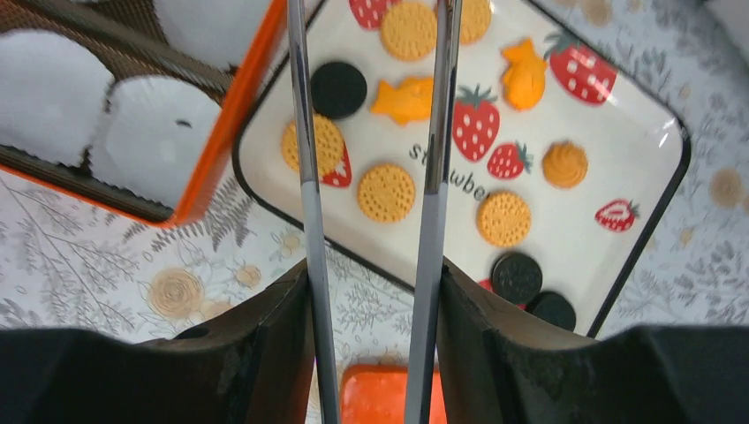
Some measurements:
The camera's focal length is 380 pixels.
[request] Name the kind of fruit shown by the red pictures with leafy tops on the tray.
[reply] Strawberries
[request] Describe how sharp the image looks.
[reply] Slightly soft and blurry.
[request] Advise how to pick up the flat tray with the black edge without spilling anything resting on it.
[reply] Grip the rim and keep it level.
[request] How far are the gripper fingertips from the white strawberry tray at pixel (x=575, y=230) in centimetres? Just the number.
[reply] 27.3
